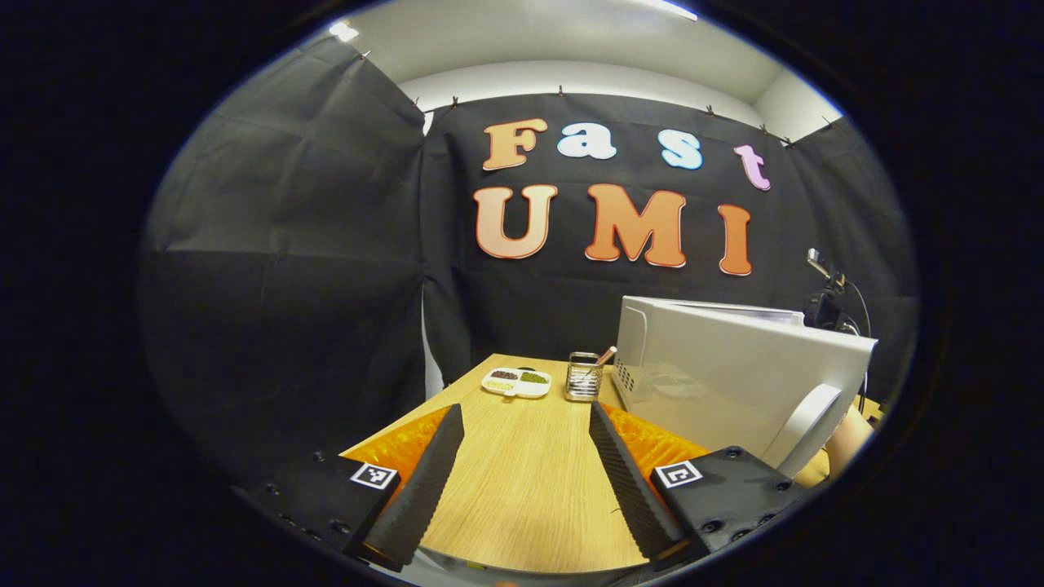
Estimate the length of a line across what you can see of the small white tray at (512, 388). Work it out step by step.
Actual span ~ 14.9 cm
Opposite edges: (482, 380), (550, 385)
Apparent span = sqrt((550 - 482)**2 + (385 - 380)**2) = 68 px
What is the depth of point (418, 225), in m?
1.018
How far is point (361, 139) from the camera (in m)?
0.634
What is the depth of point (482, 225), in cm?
95.5
